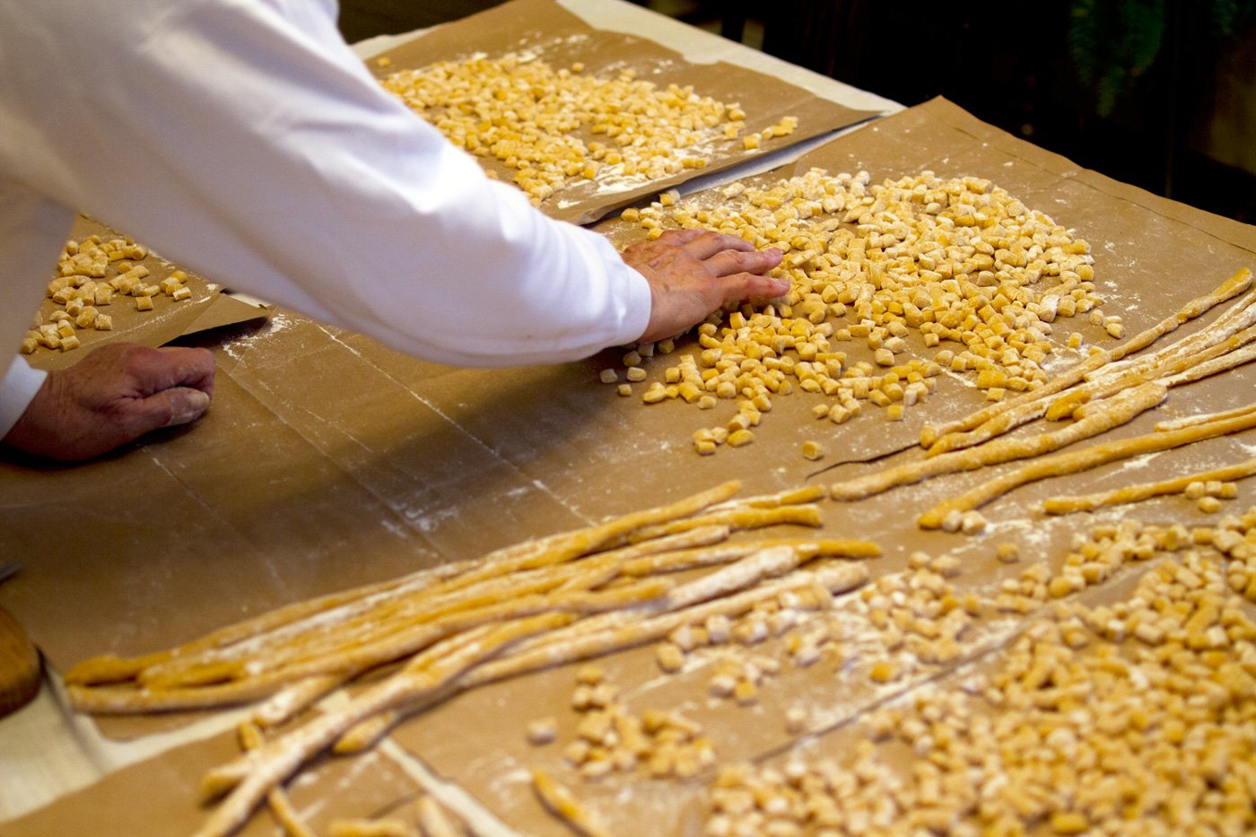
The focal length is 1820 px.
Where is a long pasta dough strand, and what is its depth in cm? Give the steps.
Location: (1002, 447)
Edges: (832, 497), (1164, 398)
Size in the image = √((1164 - 832)² + (497 - 398)²) = 346 px
Physical size ≈ 29.9 cm
Depth = focal length · physical size / size in the image = 1820 · 29.9 / 346 = 157.3 cm
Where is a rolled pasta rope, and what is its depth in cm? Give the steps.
Location: (363, 602)
Edges: (72, 683), (735, 486)
Size in the image = √((735 - 72)² + (683 - 486)²) = 692 px
Physical size ≈ 54.1 cm
Depth = focal length · physical size / size in the image = 1820 · 54.1 / 692 = 142.3 cm
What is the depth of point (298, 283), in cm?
144.2
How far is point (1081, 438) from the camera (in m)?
1.595
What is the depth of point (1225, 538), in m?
1.476
